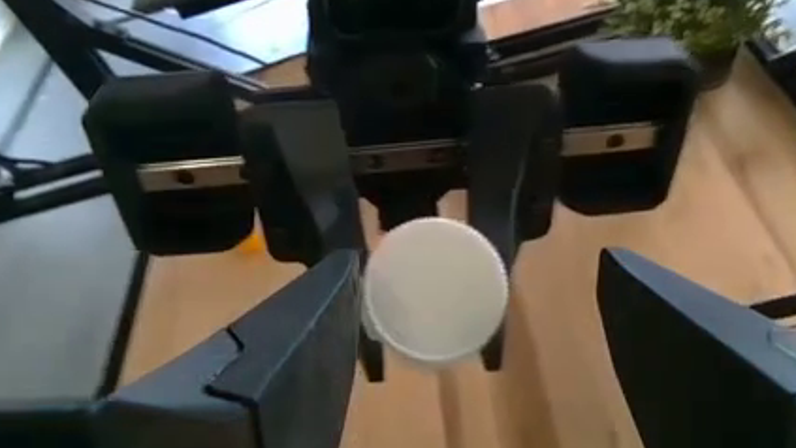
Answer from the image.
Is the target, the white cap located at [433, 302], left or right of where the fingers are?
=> left
